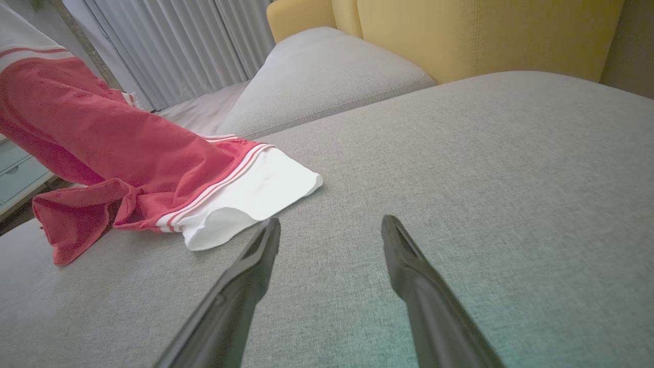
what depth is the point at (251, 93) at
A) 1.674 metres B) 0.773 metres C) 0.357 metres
B)
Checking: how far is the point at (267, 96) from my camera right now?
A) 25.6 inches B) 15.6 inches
A)
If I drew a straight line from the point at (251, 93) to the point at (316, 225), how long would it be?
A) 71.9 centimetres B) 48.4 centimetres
A)
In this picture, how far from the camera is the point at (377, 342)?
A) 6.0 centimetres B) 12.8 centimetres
B)
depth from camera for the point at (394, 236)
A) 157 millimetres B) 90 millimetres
B)
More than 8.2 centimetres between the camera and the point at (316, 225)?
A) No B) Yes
B)
